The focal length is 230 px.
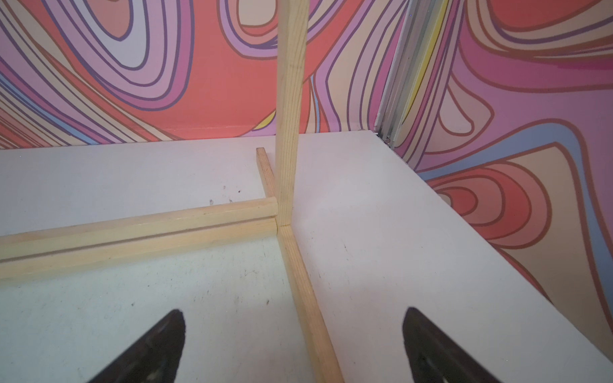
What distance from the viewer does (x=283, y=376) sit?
153 mm

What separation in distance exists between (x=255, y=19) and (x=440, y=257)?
0.393 metres

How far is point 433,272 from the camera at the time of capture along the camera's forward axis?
0.226m

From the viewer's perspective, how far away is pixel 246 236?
0.748 ft

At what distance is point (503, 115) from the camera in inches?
11.50

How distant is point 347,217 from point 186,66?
1.092ft

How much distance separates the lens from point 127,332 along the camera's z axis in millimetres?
161

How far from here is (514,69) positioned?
276mm

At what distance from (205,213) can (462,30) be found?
1.361 ft

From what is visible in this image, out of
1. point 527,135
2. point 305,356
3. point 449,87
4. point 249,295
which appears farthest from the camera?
point 449,87

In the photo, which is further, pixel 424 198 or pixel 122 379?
pixel 424 198

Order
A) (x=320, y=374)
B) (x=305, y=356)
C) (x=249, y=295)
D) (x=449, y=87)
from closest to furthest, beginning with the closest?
(x=320, y=374) → (x=305, y=356) → (x=249, y=295) → (x=449, y=87)

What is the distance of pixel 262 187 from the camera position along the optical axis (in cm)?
30.0

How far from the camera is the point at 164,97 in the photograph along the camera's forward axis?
36.6 centimetres

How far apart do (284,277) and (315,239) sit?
53mm

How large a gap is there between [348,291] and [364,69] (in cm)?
38.0

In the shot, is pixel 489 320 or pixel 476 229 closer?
pixel 489 320

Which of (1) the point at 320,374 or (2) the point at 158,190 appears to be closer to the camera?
(1) the point at 320,374

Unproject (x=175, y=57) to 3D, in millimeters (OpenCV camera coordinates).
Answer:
(-206, -195, 342)

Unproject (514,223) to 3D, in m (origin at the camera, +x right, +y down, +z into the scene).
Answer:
(0.254, 0.037, 0.288)

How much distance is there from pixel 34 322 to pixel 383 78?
1.787 feet

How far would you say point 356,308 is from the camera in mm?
192

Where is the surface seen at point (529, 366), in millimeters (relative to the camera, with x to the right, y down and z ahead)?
(163, 120, 173)
